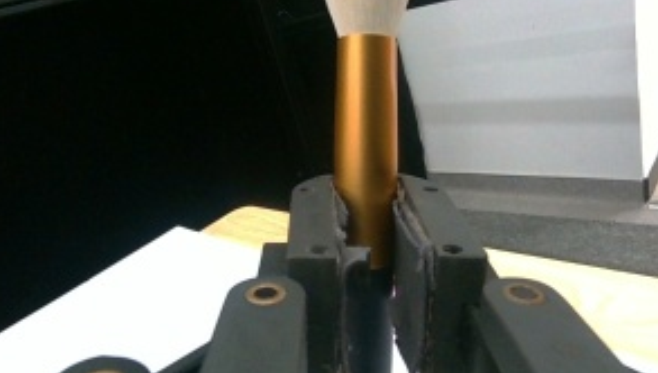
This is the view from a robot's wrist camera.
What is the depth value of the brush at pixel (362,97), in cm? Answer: 9.5
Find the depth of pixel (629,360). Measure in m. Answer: 0.275
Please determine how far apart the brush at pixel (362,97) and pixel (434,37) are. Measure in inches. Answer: 63.3
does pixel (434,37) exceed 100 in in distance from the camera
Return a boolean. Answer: False
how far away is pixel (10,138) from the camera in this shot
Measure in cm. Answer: 102.7
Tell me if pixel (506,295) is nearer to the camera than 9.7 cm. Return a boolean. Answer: True
